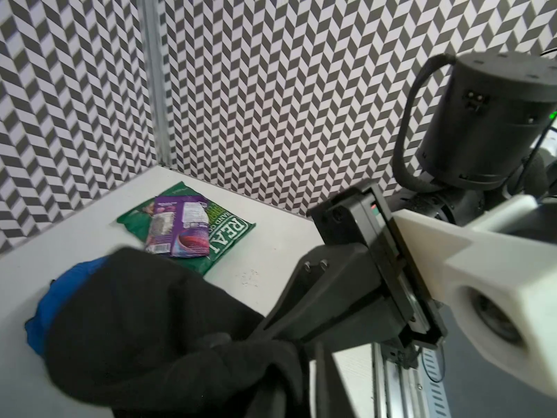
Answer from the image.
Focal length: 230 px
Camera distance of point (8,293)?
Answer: Approx. 0.385 m
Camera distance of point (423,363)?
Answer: Approx. 0.423 m
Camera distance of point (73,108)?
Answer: Approx. 0.496 m
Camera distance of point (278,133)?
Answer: Approx. 0.675 m
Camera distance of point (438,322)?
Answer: Approx. 0.132 m
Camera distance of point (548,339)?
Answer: Approx. 0.057 m
